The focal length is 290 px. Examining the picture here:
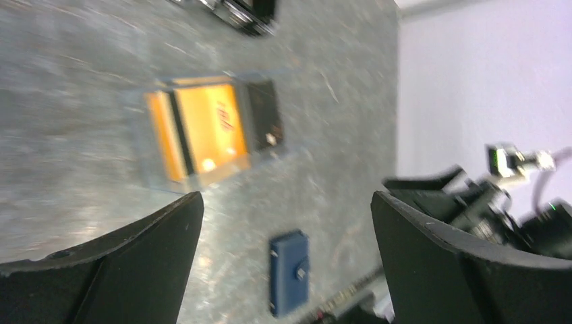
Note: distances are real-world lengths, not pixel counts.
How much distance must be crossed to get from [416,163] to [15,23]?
2.704ft

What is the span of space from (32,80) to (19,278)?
0.735 ft

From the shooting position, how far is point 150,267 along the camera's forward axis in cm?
9.2

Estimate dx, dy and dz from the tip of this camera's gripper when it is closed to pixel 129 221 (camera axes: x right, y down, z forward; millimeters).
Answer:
(-142, 34, 110)

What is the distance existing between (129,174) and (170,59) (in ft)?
0.391

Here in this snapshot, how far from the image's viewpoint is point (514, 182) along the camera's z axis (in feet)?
1.228

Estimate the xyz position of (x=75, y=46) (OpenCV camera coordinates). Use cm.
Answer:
(-16.8, -9.1, 22.5)

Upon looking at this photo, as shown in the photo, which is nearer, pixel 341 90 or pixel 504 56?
pixel 341 90

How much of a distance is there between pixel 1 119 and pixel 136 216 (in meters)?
0.117

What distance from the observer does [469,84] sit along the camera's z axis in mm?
743

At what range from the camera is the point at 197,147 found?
1.012 ft

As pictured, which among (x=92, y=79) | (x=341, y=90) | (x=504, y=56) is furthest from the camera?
(x=504, y=56)

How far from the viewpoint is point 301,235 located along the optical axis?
17.53 inches

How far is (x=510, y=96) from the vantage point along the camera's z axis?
2.261 ft

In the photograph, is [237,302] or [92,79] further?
[237,302]

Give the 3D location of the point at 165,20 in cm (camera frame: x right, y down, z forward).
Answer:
(-12.2, -13.9, 28.3)

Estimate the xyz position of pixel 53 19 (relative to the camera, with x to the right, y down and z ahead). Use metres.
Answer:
(-0.176, -0.107, 0.215)

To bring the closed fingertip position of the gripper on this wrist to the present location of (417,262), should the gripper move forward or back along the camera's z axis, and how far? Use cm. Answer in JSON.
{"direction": "back", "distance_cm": 5.3}

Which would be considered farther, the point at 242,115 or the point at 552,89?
the point at 552,89

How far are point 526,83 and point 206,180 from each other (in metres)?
0.758

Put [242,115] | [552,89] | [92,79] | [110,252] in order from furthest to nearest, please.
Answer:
[552,89] → [242,115] → [92,79] → [110,252]

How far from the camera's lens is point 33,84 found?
0.676 feet

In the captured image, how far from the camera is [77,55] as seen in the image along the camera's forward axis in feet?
0.742

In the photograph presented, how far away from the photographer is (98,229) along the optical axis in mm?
240

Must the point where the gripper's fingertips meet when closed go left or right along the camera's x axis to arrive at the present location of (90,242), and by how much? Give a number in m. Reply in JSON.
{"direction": "left", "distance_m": 0.057}

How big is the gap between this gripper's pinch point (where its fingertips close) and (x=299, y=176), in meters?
0.312
